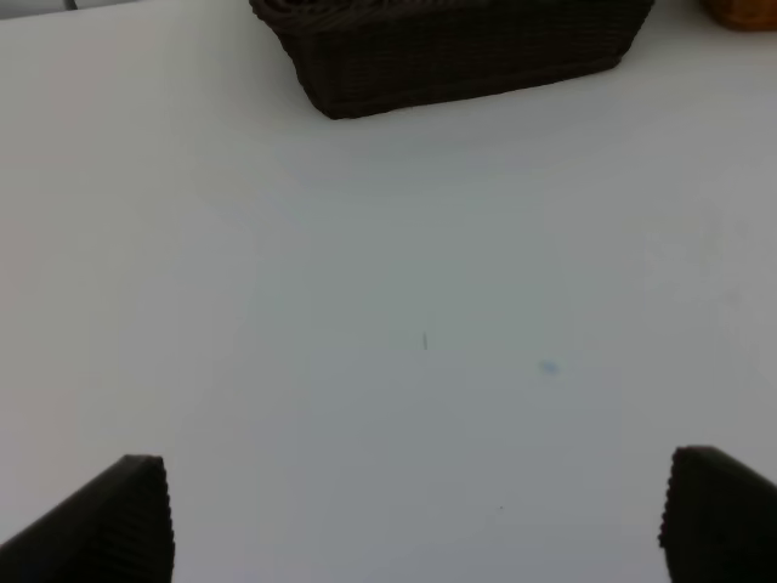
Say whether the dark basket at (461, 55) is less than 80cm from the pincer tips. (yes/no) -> yes
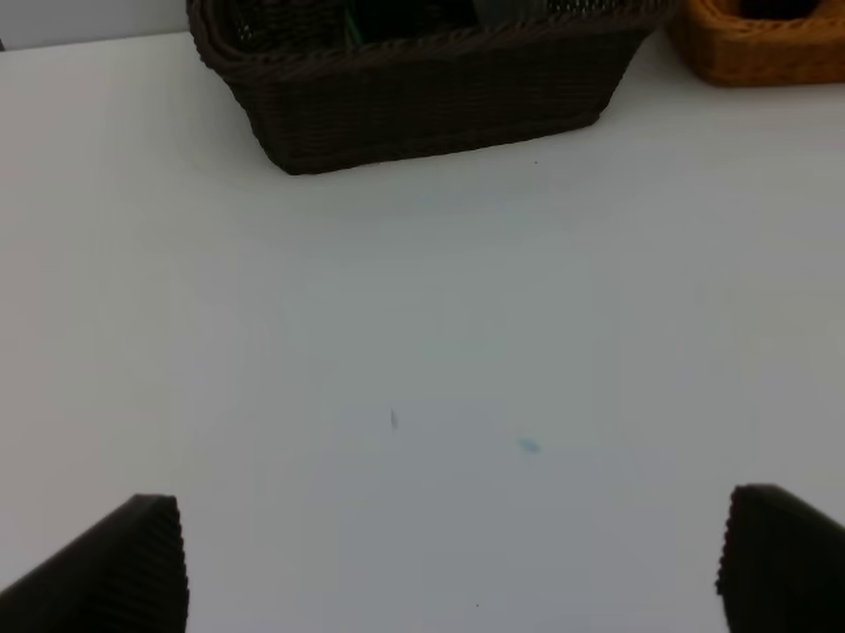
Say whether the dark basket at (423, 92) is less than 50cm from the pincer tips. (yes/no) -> yes
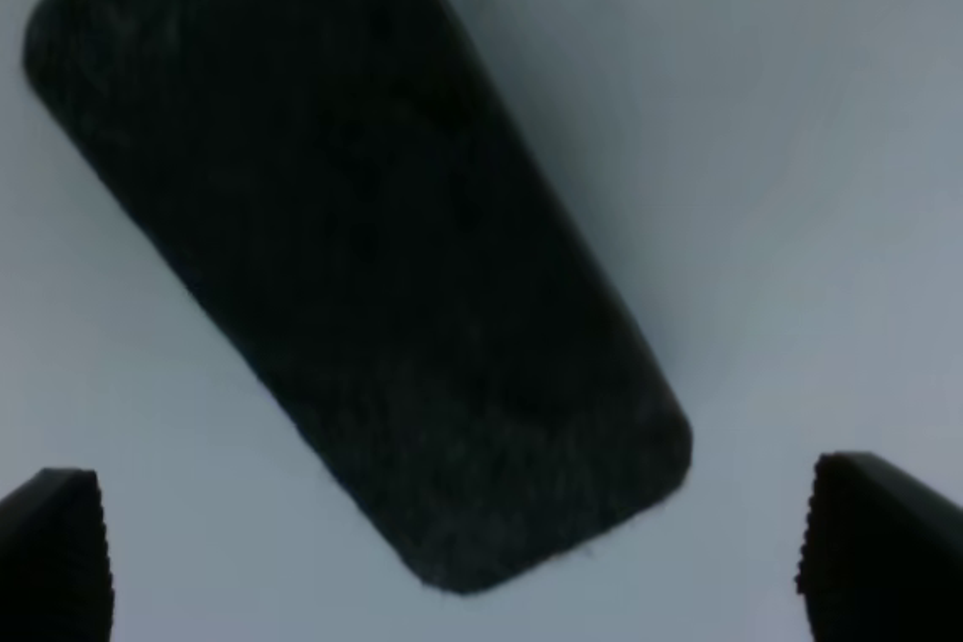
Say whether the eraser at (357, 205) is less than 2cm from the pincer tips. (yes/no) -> no
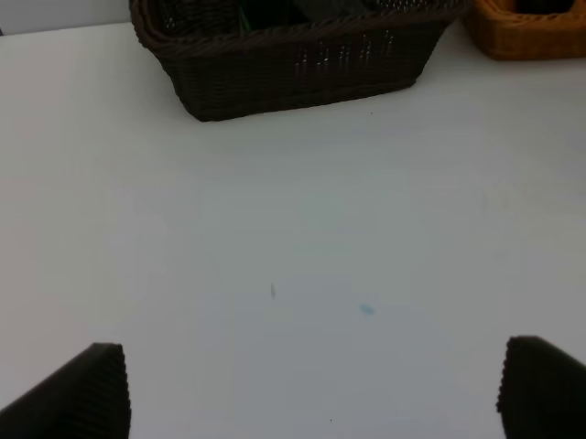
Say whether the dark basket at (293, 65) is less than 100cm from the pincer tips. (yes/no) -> yes
